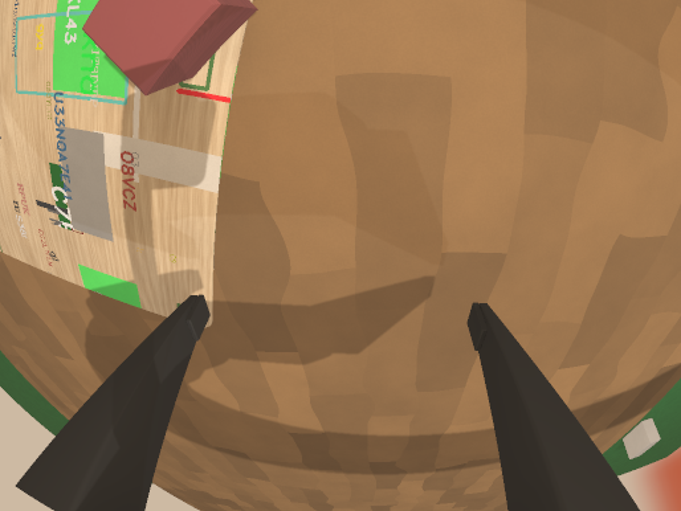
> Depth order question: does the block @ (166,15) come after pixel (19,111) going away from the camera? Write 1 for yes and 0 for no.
0
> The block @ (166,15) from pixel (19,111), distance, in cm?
Estimated: 13.1 centimeters.
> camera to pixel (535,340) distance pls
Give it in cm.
It's roughly 18.3 centimeters from the lens.
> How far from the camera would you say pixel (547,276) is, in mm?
Maybe 153 millimeters.
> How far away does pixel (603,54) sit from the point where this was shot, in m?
0.088 meters, roughly.
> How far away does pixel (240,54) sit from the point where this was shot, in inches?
Somewhere near 4.1 inches.
